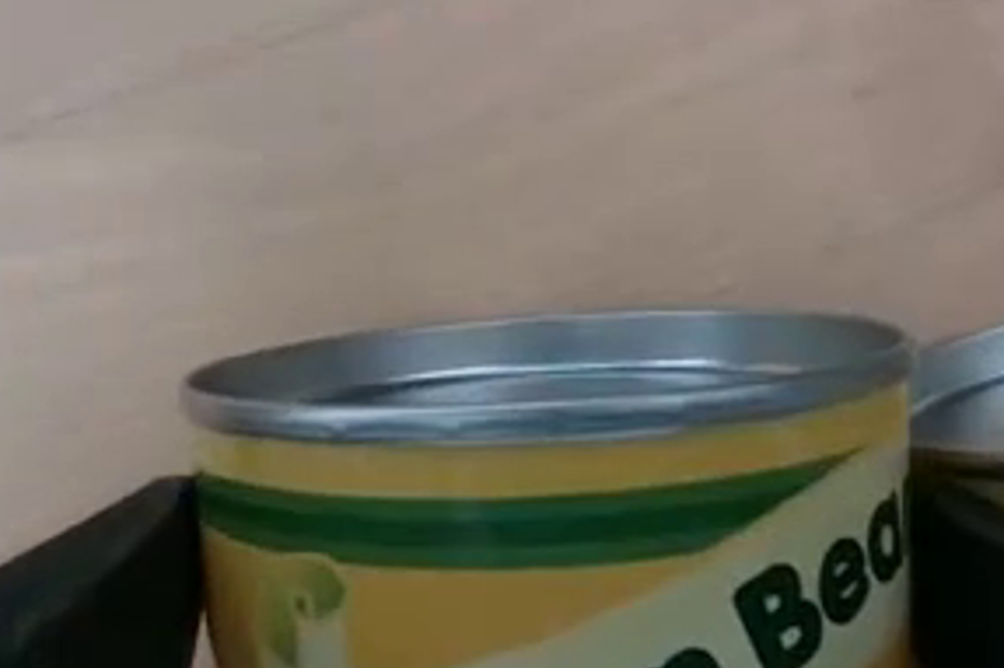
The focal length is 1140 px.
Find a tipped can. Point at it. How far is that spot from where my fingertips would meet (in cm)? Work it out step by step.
Where the fingertips would meet: at (545, 525), depth: about 11.0 cm
Tipped can: at (557, 613), depth: about 7.6 cm
Ahead = object depth - fingertip depth = 7.6 - 11.0 = -3.4 cm
Right of the fingertips: about -0.2 cm
Down from the fingertips: about 0.0 cm
Distance = sqrt(ahead^2 + right^2 + down^2) = sqrt((-3.4)^2 + (-0.2)^2 + 0.0^2) = 3.4 cm
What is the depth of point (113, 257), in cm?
13.0
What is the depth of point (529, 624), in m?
0.076
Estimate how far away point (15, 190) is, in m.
0.128
